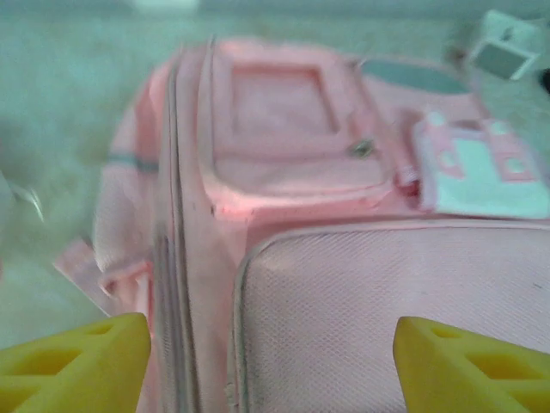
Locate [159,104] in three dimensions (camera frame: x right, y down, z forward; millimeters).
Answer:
(-84, -80, 259)

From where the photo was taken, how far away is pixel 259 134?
0.224 metres

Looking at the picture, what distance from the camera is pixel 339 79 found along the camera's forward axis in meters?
0.259

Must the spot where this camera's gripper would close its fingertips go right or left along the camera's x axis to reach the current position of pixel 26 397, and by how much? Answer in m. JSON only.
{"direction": "left", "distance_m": 0.043}

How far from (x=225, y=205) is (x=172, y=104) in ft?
0.306

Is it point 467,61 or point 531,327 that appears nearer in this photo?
point 531,327

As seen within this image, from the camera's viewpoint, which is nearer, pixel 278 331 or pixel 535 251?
pixel 278 331

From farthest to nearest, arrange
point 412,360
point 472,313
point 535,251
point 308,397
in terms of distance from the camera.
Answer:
point 535,251 → point 472,313 → point 308,397 → point 412,360

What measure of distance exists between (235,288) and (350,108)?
15.9 cm

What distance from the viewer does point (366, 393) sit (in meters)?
0.142

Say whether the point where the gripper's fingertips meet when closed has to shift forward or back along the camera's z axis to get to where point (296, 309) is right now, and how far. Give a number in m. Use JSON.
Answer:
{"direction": "forward", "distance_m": 0.060}

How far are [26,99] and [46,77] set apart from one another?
3.4 cm

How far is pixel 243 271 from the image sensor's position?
16.4cm

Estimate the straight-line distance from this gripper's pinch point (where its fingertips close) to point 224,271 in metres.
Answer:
0.080

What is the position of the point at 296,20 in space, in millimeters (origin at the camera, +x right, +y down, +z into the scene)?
(37, -260, 461)

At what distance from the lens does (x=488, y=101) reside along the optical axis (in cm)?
44.7

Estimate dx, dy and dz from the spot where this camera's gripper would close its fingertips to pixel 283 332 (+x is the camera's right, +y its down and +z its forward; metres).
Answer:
(0.005, 0.020, 0.056)

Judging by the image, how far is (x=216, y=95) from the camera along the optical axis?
236mm

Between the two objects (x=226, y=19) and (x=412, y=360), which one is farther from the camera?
(x=226, y=19)

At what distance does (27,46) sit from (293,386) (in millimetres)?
411

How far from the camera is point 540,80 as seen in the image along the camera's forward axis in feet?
1.622

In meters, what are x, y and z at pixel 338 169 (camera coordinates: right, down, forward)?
(0.042, -0.024, 0.206)

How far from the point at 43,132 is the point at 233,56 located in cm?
18.5

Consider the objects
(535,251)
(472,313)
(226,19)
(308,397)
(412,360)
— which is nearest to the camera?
(412,360)

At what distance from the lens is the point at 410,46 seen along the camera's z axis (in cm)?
48.0

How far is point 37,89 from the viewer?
1.053ft

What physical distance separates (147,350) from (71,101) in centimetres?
30.9
